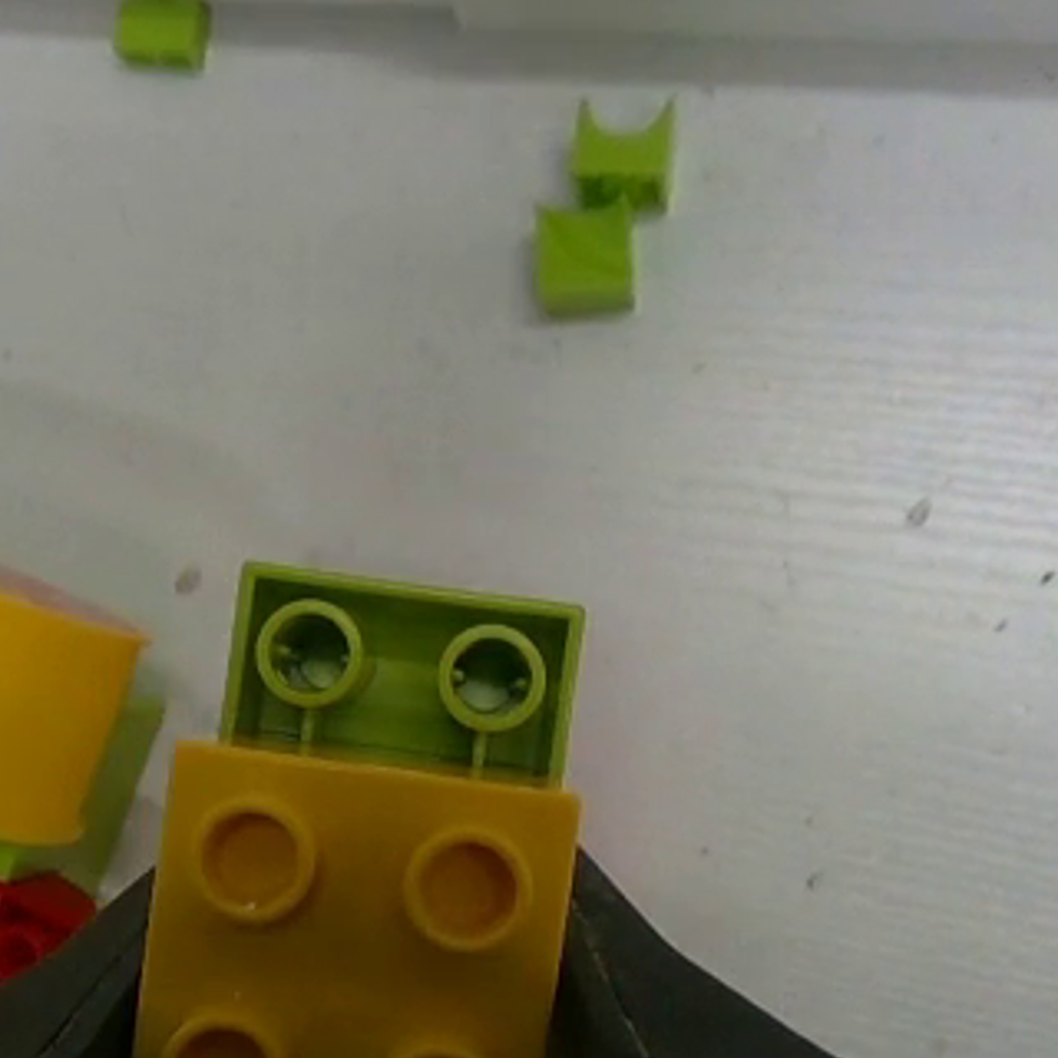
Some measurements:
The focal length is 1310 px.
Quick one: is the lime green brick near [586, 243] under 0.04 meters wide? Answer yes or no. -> Yes.
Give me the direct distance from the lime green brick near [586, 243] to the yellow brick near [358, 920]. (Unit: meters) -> 0.153 meters.
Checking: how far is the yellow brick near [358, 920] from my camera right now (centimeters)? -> 10.4 centimeters.
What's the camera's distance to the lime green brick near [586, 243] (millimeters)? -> 220 millimeters.
